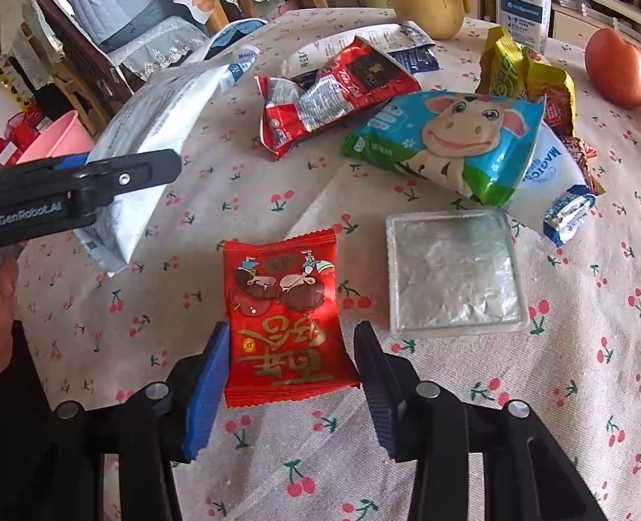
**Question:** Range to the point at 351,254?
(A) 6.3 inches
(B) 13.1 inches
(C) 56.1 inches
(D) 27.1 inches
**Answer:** (A)

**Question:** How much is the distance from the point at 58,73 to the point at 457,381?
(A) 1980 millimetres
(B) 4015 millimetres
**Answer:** (A)

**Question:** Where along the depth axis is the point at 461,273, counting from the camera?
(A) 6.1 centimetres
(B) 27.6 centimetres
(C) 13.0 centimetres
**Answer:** (C)

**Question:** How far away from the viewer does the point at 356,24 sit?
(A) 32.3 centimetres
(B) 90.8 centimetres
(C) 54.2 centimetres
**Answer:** (A)

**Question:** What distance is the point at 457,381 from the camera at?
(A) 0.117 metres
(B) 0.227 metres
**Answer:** (A)

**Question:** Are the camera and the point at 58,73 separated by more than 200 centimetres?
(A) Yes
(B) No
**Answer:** (B)

